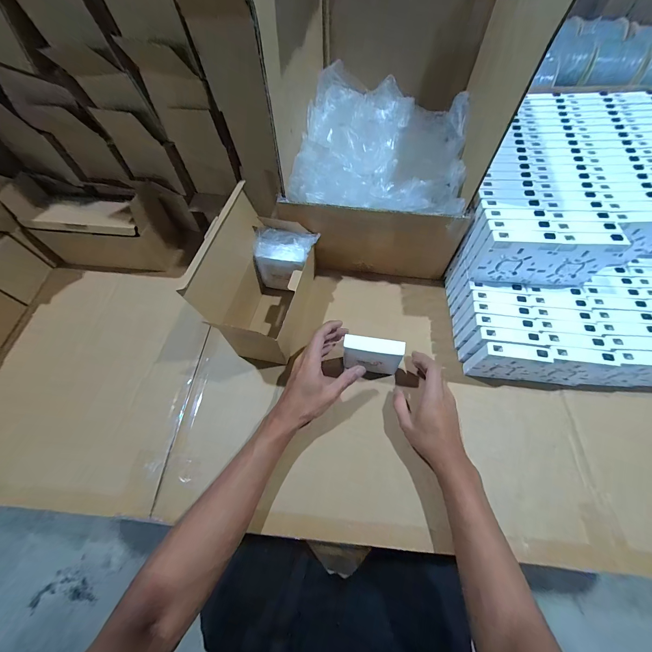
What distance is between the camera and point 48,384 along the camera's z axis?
47.8 cm

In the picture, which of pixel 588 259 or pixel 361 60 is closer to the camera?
pixel 588 259

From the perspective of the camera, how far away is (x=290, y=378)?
40.8 cm

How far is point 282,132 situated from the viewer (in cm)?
39.6

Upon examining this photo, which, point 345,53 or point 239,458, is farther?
point 345,53

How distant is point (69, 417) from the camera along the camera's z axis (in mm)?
514

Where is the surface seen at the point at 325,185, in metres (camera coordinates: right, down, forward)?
(-0.001, -0.223, 0.450)

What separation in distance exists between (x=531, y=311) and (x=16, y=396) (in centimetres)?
82.3

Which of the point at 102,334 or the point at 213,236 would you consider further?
the point at 102,334

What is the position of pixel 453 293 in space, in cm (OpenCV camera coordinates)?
(23.0, -5.9, 50.7)

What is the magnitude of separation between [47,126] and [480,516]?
2.795 ft

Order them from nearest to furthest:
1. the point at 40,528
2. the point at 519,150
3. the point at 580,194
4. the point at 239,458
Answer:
the point at 239,458 → the point at 580,194 → the point at 519,150 → the point at 40,528

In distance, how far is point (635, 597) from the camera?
826 mm

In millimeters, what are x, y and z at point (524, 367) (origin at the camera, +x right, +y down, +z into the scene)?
(288, 61, 409)

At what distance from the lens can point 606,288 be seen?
43.3cm

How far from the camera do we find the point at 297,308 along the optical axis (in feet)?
1.69

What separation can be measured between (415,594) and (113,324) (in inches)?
26.33

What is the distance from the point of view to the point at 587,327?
1.324 ft

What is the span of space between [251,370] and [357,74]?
1.896 feet

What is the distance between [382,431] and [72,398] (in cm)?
55.4

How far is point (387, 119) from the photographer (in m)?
0.50

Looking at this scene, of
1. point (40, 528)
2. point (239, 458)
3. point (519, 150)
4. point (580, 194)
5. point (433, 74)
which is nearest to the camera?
point (239, 458)

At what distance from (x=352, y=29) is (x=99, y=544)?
5.016 ft
